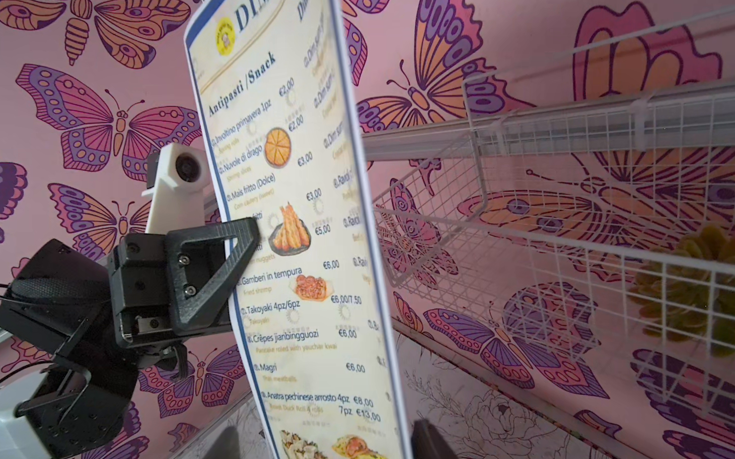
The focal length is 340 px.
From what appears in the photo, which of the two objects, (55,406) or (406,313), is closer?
(55,406)

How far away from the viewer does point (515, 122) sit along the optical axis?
0.321m

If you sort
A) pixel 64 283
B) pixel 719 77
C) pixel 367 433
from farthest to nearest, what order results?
pixel 719 77 → pixel 64 283 → pixel 367 433

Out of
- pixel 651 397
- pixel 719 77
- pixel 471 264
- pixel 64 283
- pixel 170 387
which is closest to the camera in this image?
pixel 64 283

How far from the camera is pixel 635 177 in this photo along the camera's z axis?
0.321m

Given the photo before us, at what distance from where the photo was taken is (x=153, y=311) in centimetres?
21.3

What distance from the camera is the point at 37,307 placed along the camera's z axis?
0.229 meters

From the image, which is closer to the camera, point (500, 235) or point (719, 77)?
point (719, 77)

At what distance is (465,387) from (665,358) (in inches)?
11.07

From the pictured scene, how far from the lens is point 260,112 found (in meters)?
0.179

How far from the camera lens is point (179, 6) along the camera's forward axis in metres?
0.639

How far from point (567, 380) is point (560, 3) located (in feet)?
1.404

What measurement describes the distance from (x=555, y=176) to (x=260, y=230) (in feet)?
0.997

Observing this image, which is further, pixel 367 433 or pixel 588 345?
pixel 588 345

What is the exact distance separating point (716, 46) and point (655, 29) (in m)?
0.046

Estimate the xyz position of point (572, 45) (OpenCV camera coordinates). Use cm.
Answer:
(16.2, -13.7, 30.5)

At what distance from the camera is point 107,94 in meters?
0.583

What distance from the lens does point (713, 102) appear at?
0.232m

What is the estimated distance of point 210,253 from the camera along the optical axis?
0.759 feet

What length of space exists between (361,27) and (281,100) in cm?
34.1

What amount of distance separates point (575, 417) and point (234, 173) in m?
0.565

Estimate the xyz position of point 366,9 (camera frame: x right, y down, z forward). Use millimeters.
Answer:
(-4, -249, 435)

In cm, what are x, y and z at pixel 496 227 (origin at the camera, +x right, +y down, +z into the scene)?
(14.6, -0.1, 41.6)
